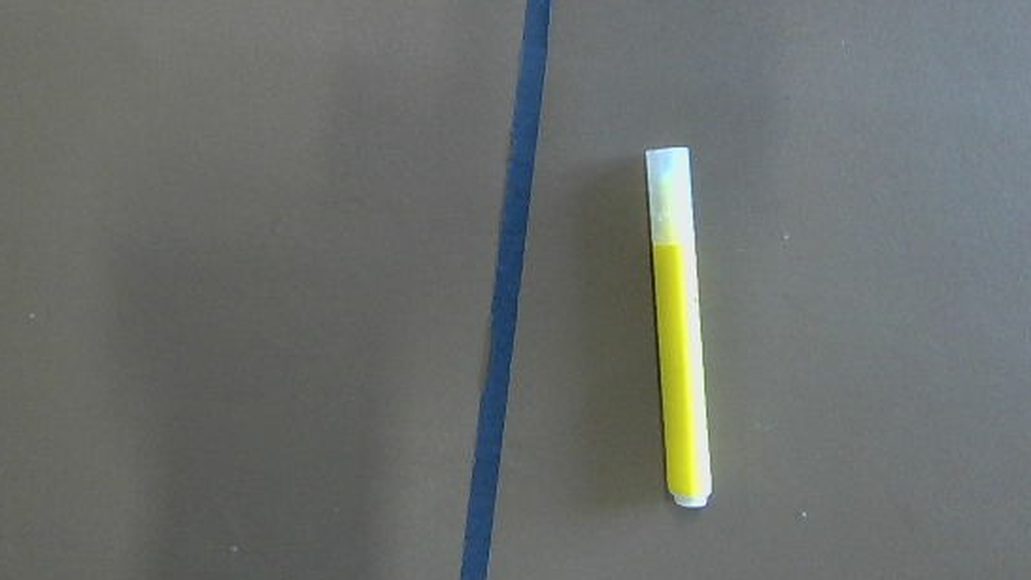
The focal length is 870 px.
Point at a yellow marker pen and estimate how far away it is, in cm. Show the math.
Pixel: (669, 187)
Opposite edges: (666, 148), (690, 506)
Size in the image = sqrt((690 - 666)**2 + (506 - 148)**2) = 359 px
Real size ~ 13.4 cm
Distance = focal length * real size / size in the image = 870 * 13.4 / 359 = 32.5 cm
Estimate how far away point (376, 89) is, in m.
0.34
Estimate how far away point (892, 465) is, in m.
0.33
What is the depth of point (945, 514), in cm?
32.9
